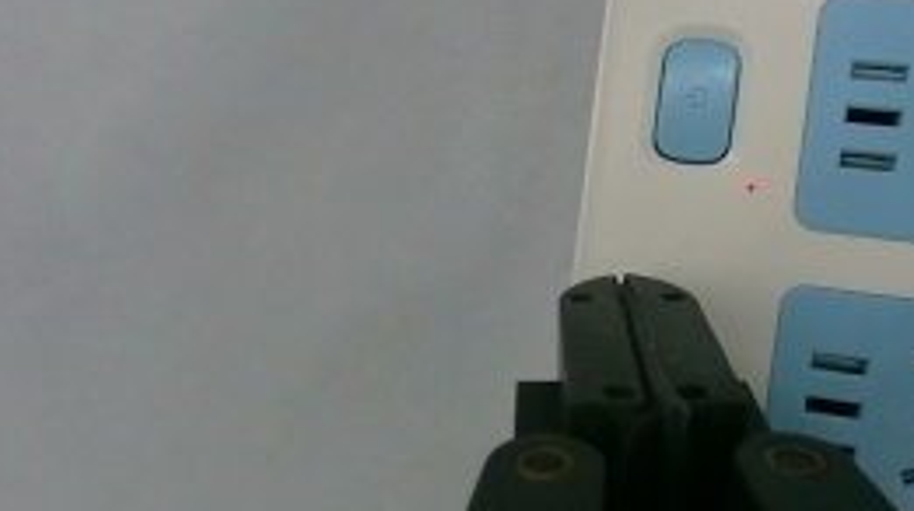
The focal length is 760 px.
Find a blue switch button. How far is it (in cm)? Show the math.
Position in the image: (691, 124)
Endpoints: (689, 163), (703, 38)
Size in the image = sqrt((703 - 689)^2 + (163 - 38)^2) = 126 px
Real size ≈ 1.9 cm
Distance from the camera = focal length * real size / size in the image = 760 * 1.9 / 126 = 11.5 cm
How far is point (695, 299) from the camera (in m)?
0.112
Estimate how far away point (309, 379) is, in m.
0.159
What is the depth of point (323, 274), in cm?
15.8
